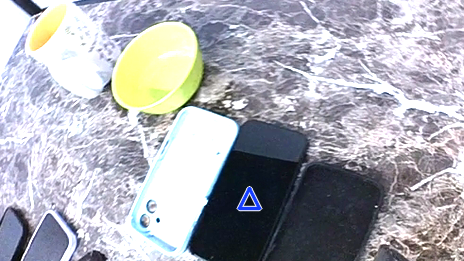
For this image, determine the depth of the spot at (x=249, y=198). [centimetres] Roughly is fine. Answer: roughly 29 centimetres
